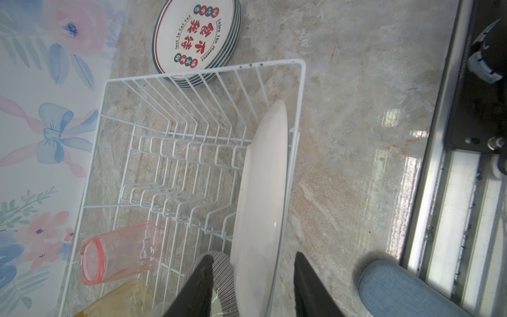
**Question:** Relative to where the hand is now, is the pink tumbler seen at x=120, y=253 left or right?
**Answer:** left

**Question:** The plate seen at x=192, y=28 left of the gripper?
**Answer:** yes

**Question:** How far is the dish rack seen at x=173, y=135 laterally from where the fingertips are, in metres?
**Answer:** 0.156 metres to the left

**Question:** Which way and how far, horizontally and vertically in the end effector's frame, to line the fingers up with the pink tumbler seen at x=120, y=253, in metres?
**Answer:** 0.196 metres to the left; 0.151 metres down

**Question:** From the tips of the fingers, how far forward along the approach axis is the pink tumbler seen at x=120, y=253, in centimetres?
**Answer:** 12.7 centimetres

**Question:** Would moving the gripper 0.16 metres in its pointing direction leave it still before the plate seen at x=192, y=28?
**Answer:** yes

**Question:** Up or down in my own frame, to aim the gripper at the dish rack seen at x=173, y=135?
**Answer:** down

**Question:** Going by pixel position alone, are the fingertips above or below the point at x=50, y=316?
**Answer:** above

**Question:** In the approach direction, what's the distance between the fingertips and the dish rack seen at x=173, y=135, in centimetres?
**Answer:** 29.9 centimetres

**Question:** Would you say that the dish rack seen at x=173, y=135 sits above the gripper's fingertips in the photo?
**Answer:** yes

